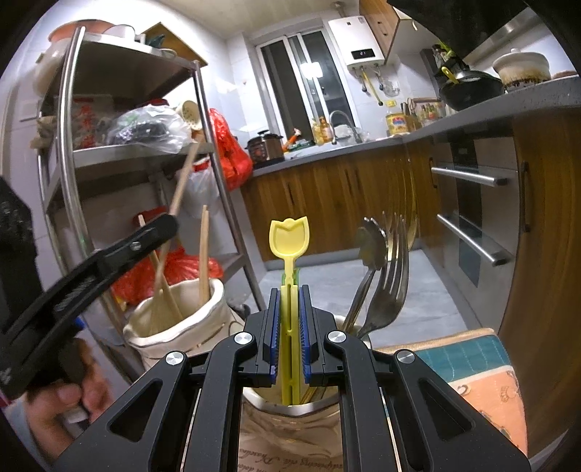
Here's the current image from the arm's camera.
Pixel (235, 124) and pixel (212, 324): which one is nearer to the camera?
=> pixel (212, 324)
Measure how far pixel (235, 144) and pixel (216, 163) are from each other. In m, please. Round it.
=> 0.7
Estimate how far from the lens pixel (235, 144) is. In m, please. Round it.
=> 1.3
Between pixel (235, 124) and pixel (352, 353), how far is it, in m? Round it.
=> 2.0
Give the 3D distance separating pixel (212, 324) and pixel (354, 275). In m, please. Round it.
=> 1.4
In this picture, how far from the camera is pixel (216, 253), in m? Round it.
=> 1.2
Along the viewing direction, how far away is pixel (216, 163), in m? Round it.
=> 0.7
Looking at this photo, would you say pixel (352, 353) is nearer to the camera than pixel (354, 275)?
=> yes
